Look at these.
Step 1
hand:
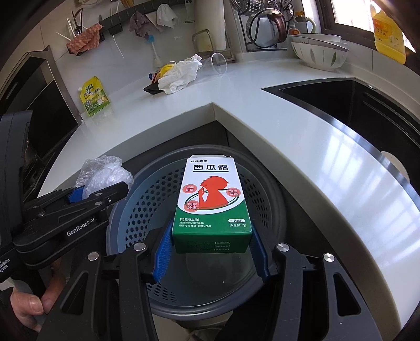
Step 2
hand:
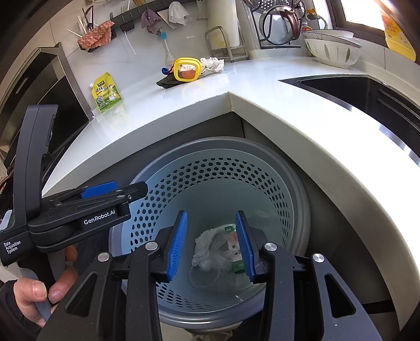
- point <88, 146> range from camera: 27.5 centimetres.
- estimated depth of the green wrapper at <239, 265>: 32.7 centimetres.
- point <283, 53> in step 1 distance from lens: 49.0 centimetres.
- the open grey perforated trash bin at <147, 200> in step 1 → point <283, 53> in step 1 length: 75.8 centimetres.
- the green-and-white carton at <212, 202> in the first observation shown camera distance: 11.6 centimetres.
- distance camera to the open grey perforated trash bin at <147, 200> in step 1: 30.6 centimetres.
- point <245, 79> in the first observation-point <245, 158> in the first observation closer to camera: Point <245, 158> in the first observation.
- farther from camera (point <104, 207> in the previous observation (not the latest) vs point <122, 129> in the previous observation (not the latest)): Point <122, 129> in the previous observation (not the latest).
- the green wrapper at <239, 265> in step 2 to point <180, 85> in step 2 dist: 46.9 centimetres.
